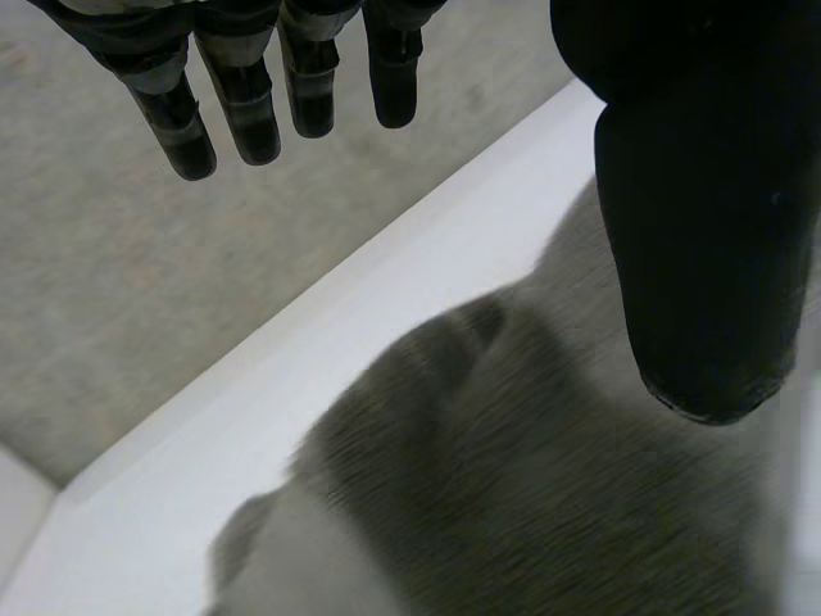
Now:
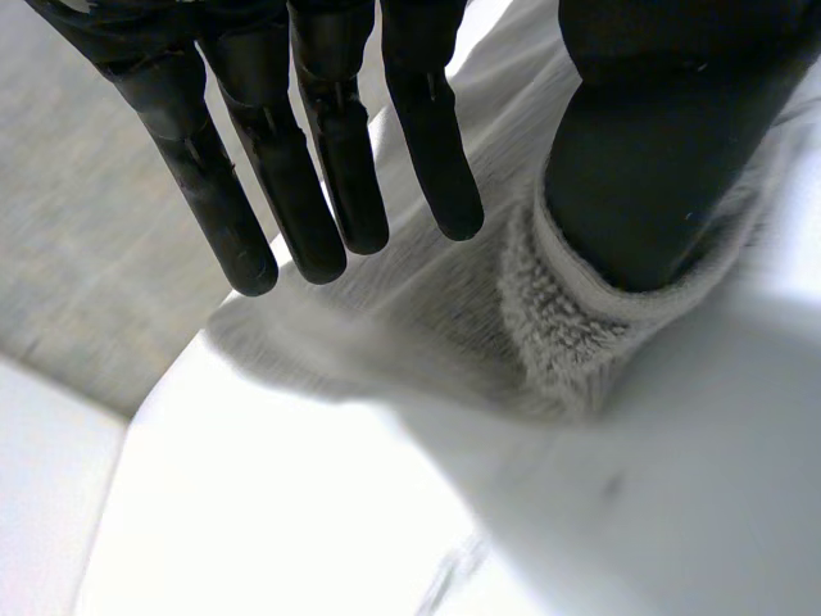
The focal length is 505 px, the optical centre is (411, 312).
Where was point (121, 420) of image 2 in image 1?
[53, 486]
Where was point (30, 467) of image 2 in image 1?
out of view
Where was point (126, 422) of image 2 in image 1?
[57, 490]
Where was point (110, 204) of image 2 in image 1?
[100, 285]
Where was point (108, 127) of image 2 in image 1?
[115, 219]
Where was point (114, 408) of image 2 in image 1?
[49, 475]
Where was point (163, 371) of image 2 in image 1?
[109, 446]
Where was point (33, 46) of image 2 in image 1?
[70, 145]
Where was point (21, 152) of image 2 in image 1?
[31, 228]
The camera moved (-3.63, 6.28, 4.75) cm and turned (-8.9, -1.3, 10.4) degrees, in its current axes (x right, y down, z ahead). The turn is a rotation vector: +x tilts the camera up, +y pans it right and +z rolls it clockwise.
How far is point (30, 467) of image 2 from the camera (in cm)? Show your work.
Match in image 1: out of view, so can't triangulate
Depth by eye ≈ 45.8 cm
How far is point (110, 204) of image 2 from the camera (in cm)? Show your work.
Match in image 1: (100, 285)
Lens distortion: small
Corrected for the turn = (100, 285) rotated by (8.9, 1.3, -10.4) degrees = (105, 263)
Parallax in y = 263 − 204 = 59 px
Pixels from centre = 263 − 312 = -49 px
Depth = (focal length × move down − pixels from centre × move ahead) ÷ parallax = (505 × 6.28 − (-49) × 4.75) ÷ 59 = (3171.4 − (-232.75)) ÷ 59 = 3404.15 ÷ 59 = 57.7 cm
